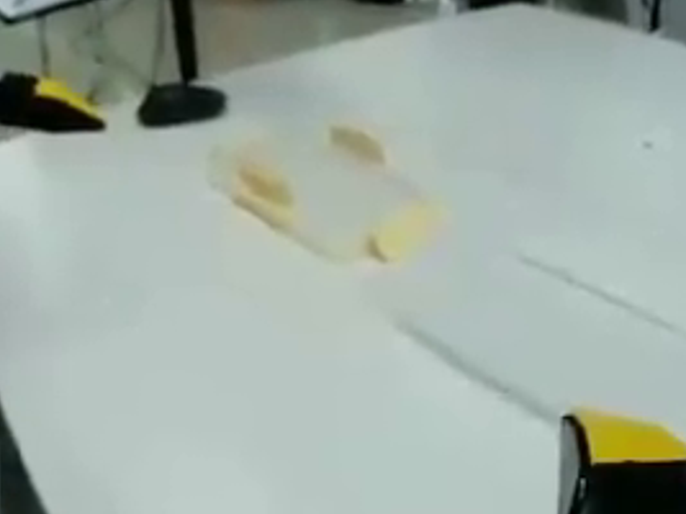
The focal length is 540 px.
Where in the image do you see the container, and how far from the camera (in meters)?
(332, 196), 0.422 meters

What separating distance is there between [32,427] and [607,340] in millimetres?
322

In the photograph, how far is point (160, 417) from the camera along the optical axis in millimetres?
256

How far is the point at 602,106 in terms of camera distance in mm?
598

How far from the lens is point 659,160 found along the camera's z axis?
18.95 inches

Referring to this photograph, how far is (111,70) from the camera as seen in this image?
0.98 m

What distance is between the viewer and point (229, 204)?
0.42m

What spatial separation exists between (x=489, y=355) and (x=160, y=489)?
0.602ft

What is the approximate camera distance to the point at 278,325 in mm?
315

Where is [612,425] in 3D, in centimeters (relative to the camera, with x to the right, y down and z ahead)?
(5.4, 3.5, 9.6)

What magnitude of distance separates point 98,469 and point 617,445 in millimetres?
225

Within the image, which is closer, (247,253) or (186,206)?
(247,253)

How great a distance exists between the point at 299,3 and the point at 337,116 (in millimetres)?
4506

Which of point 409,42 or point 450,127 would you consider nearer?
point 450,127

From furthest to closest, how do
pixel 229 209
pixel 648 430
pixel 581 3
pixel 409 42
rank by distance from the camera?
pixel 581 3 > pixel 409 42 > pixel 229 209 > pixel 648 430

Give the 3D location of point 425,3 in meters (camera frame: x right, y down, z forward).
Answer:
(0.788, -2.230, 4.469)

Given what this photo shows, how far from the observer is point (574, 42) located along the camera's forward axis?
34.17 inches

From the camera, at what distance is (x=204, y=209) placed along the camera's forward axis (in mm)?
415

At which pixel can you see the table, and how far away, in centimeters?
(517, 415), 26.2 centimeters
